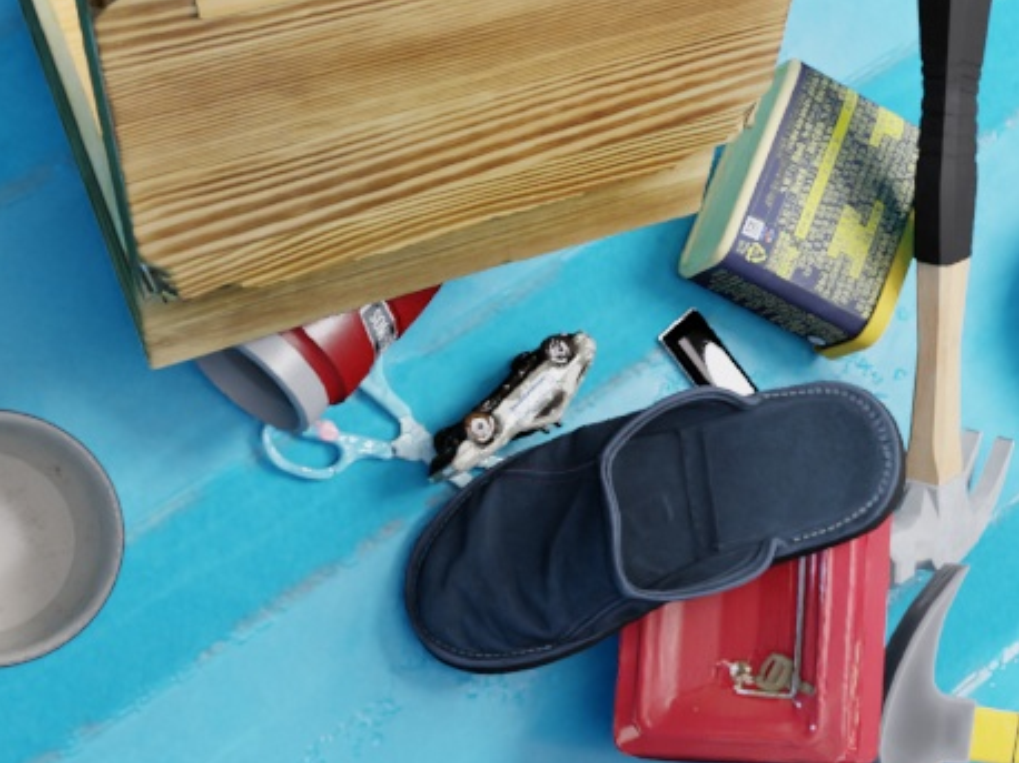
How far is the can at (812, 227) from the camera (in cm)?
113.5
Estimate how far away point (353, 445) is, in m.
1.045
